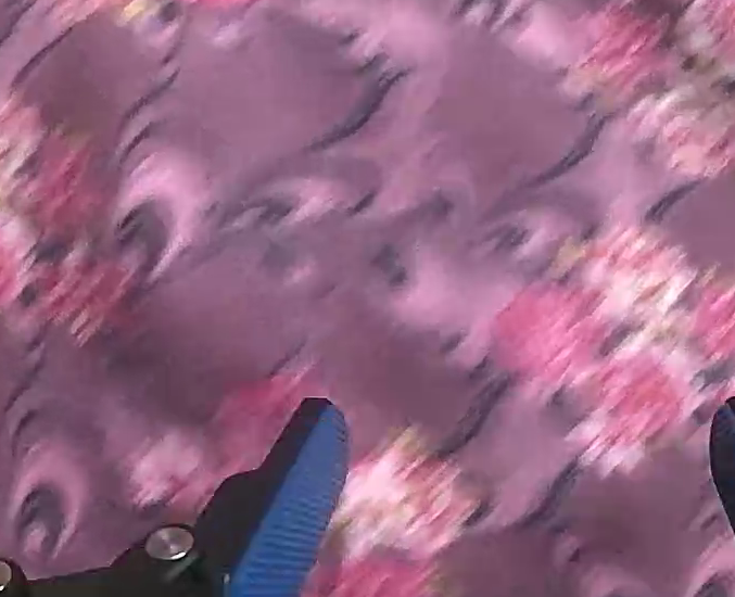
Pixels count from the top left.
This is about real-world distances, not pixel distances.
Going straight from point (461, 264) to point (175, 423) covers 7.0 cm.
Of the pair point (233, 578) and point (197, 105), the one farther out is point (197, 105).
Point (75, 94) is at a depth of 15.3 cm.
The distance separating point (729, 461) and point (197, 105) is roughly 13.6 cm.
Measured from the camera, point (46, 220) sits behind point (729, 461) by 5.5 cm.
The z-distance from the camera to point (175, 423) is 13.7 cm.
